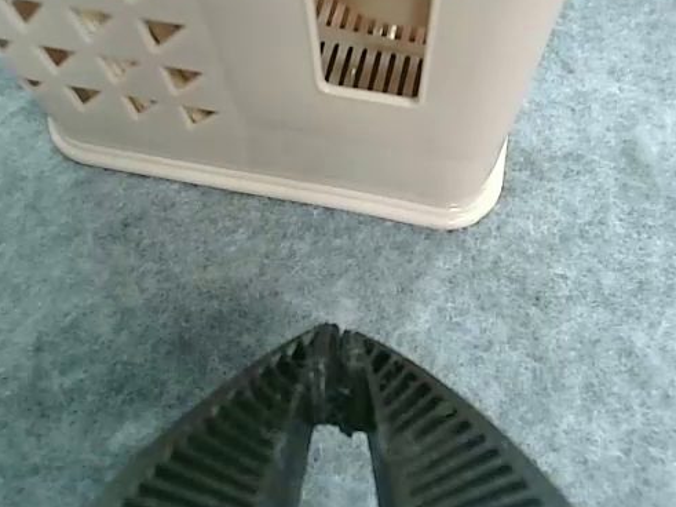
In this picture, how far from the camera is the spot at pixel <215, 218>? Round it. 19 centimeters
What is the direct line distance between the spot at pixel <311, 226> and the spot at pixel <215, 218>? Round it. 3 centimeters
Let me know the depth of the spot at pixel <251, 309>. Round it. 18 centimeters
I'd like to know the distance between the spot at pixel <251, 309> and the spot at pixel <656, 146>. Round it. 14 centimeters
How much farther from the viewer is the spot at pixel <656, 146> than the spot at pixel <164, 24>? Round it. 6 centimeters
